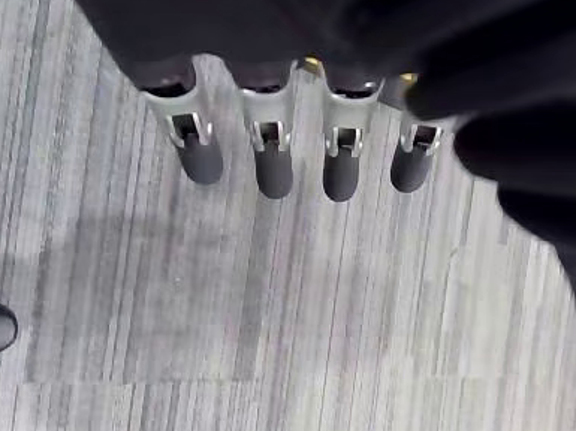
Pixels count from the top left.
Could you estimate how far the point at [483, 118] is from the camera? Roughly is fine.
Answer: About 73 millimeters
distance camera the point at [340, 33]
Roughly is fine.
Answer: About 73 millimeters
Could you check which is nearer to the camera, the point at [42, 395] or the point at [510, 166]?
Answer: The point at [510, 166]
